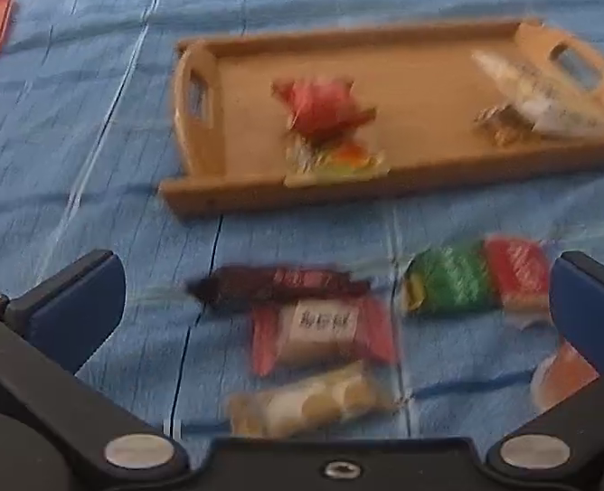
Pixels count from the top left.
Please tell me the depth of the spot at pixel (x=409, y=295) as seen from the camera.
35.9 cm
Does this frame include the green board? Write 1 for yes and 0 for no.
0
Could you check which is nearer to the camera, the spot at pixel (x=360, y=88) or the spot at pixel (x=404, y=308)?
The spot at pixel (x=404, y=308)
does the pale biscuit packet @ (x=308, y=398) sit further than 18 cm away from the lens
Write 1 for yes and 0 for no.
1
